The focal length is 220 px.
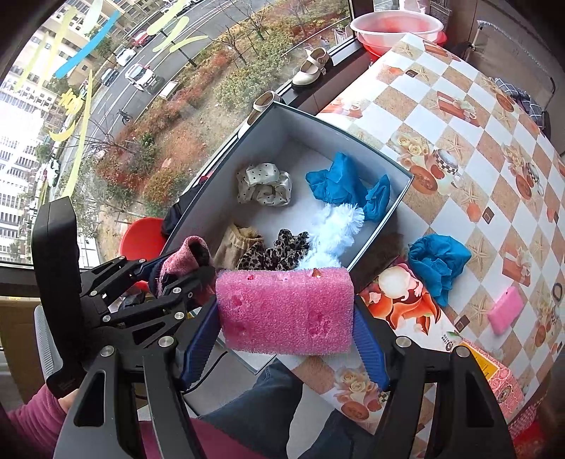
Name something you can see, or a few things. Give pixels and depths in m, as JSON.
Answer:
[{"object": "pink sponge", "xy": [286, 311], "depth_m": 0.103}, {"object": "knitted sock", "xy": [187, 263], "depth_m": 0.169}]

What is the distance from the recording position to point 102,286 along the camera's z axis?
13.6 centimetres

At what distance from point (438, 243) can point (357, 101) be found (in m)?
0.28

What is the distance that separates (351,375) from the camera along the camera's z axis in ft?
0.89

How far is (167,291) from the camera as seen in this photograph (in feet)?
0.49

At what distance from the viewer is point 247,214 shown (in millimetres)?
346

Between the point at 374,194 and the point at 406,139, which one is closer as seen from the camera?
the point at 374,194

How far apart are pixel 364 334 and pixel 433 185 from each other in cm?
29.4

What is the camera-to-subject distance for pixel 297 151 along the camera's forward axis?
0.34 metres

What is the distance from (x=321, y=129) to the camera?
0.807 feet

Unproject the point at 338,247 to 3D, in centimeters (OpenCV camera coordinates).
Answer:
(6.4, 0.8, 25.5)

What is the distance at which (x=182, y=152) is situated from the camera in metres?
1.27

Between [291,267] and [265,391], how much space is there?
0.31 meters

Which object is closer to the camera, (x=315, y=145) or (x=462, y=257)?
(x=462, y=257)

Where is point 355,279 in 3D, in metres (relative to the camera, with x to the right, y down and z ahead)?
(0.099, 0.053, 0.293)

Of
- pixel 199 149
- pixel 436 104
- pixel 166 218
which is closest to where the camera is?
pixel 436 104

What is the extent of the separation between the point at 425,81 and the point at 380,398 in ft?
1.90

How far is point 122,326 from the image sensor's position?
11.4 cm
